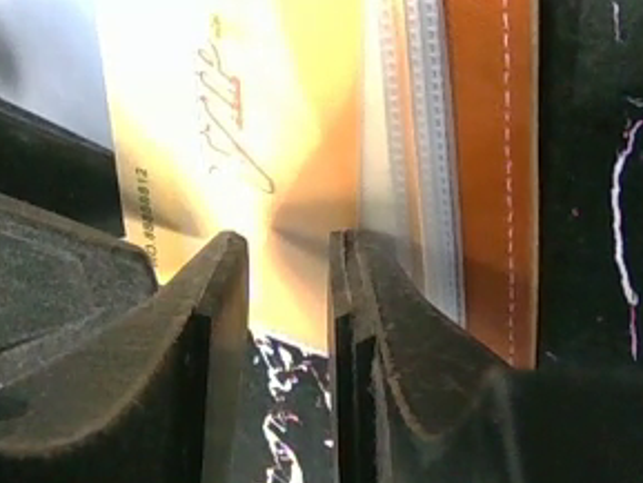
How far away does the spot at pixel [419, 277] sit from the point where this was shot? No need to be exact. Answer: Around 15 cm
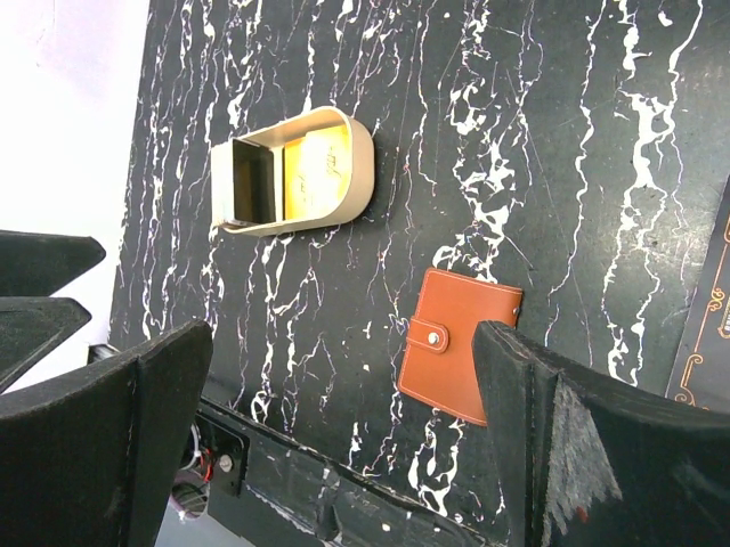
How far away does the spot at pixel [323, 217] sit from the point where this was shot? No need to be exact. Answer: Around 39 cm
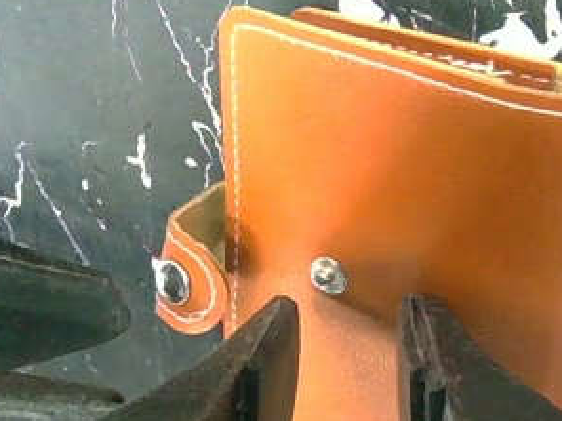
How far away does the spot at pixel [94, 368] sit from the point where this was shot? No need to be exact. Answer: Around 28 cm
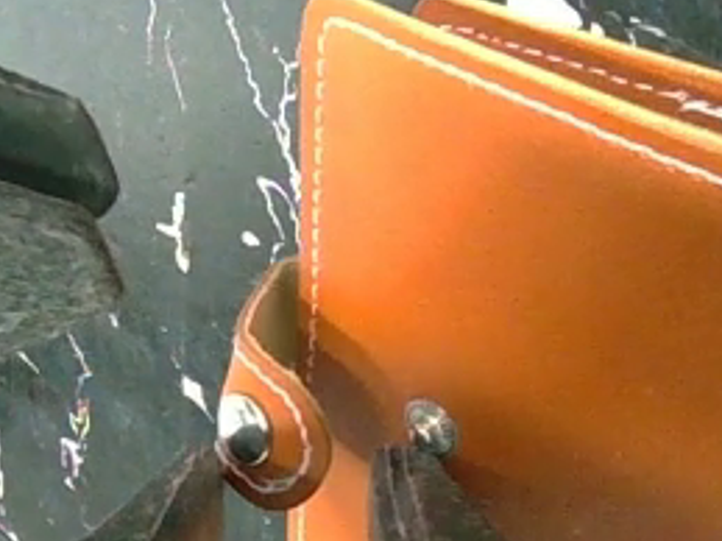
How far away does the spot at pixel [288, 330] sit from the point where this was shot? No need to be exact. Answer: Around 15 cm
